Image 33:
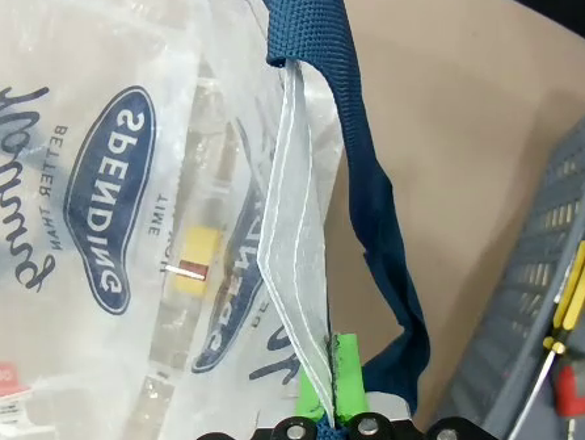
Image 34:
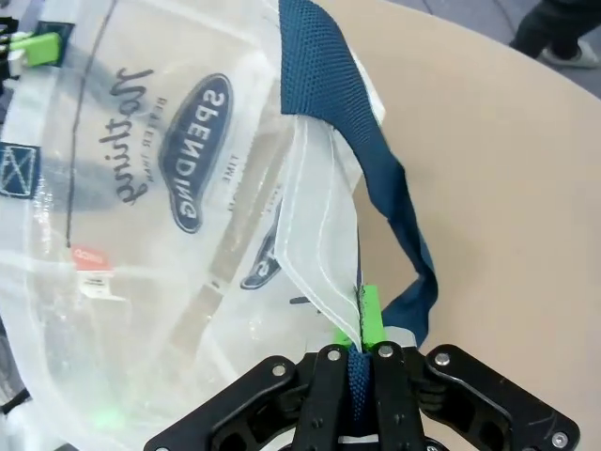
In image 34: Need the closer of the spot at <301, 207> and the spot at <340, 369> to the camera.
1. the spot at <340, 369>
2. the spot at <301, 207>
1.
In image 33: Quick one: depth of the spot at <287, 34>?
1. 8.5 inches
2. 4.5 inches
2.
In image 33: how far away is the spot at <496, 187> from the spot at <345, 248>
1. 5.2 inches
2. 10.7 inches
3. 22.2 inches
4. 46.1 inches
1.
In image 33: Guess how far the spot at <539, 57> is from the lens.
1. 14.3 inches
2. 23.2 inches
1.
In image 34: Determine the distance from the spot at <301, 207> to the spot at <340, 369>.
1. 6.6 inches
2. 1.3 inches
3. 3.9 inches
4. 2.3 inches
4.
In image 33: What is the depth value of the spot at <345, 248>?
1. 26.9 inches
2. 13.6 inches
2.
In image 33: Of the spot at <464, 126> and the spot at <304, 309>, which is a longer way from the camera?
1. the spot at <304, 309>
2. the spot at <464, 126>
2.
